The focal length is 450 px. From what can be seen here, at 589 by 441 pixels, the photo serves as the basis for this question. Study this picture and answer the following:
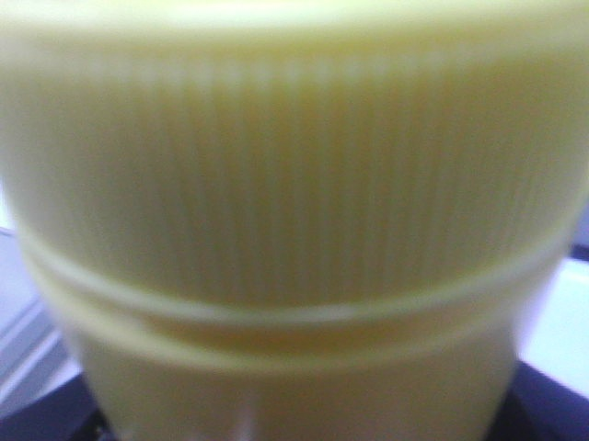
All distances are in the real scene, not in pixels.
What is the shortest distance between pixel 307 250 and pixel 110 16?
54 mm

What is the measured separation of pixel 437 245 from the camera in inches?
3.23

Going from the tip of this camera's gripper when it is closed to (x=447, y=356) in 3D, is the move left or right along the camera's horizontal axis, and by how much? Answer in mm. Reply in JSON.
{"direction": "right", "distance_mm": 27}

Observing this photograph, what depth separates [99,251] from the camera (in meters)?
0.161

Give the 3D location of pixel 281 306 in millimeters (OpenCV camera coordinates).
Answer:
(-2, 16, 75)

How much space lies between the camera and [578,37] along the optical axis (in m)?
0.093

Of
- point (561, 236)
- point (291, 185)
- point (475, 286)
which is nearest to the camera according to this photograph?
point (291, 185)

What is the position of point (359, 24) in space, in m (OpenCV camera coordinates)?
(0.012, -0.032, 0.078)

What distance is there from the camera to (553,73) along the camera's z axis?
0.293 feet

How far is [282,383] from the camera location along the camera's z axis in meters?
0.062

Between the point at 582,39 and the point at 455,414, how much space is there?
8.0 cm

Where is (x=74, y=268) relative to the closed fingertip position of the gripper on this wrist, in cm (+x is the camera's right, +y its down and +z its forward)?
(-8.5, -1.0, 5.5)

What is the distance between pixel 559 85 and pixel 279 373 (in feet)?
0.254

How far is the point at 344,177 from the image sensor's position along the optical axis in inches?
2.82

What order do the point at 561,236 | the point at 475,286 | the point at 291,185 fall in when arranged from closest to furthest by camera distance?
the point at 291,185 < the point at 475,286 < the point at 561,236

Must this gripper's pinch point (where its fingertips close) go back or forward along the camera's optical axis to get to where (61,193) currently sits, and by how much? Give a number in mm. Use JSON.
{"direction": "forward", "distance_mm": 46}

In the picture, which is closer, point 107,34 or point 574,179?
point 107,34

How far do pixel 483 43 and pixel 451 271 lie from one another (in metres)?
0.042

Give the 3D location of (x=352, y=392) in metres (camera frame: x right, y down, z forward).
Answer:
(0.010, 0.031, 0.076)

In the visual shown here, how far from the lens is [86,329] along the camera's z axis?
75mm

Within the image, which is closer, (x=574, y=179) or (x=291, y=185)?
(x=291, y=185)

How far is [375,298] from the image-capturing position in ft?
0.261

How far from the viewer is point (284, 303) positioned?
7.5 centimetres

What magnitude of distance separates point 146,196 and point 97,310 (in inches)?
0.96

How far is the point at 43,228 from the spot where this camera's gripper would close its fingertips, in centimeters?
11.6

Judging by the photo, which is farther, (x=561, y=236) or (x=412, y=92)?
(x=561, y=236)

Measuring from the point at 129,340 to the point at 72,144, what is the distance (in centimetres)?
5.5
